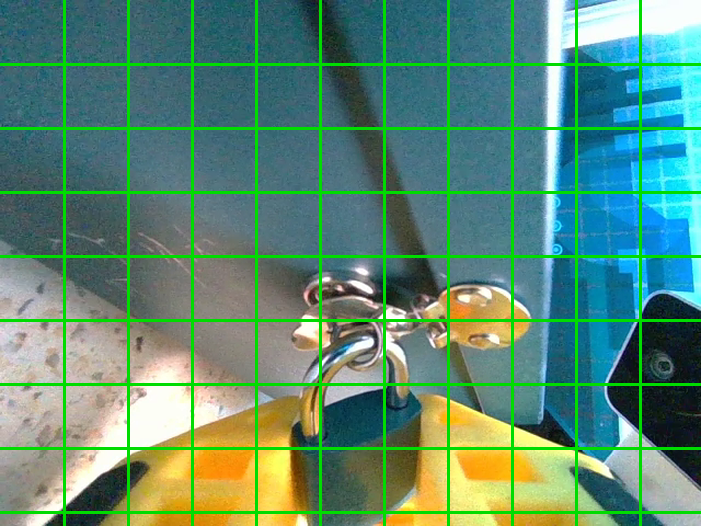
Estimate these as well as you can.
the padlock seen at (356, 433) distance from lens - 7.6 cm
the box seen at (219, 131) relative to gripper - 1.6 cm to the left, 6.4 cm up, 1.7 cm back
